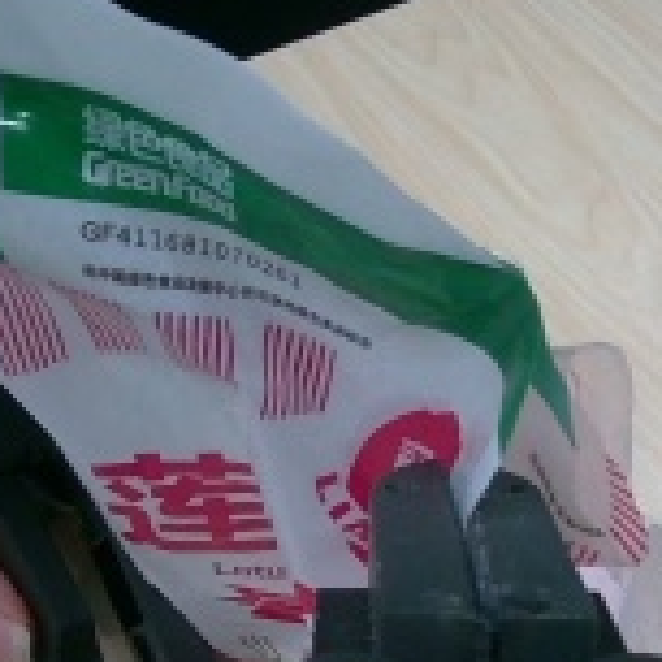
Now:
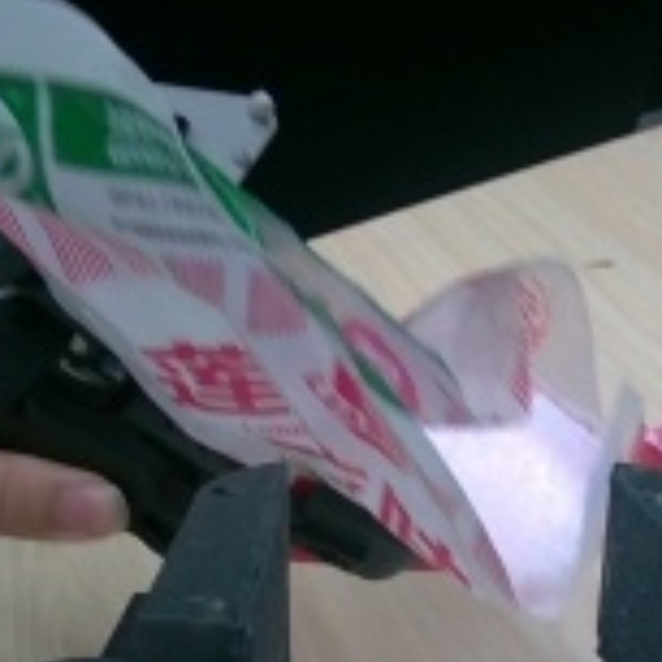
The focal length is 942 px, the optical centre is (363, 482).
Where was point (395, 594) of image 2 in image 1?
hidden
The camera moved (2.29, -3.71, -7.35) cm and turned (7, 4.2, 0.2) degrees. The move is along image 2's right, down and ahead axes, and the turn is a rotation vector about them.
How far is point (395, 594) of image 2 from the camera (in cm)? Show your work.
Match in image 1: hidden, so can't triangulate
Depth by eye ≈ 36.3 cm
